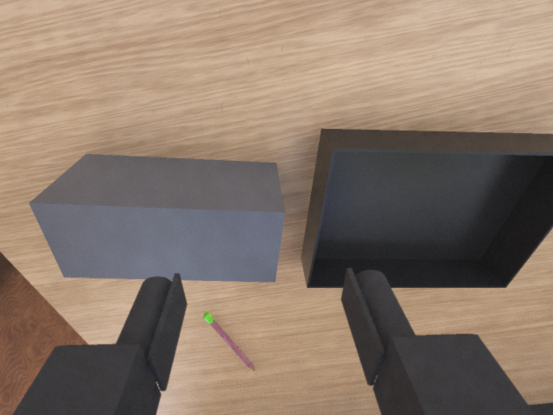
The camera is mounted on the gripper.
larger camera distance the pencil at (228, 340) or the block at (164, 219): pencil
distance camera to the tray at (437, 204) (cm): 26
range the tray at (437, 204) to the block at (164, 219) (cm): 22
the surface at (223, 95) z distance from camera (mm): 192
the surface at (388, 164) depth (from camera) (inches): 9
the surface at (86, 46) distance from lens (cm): 17
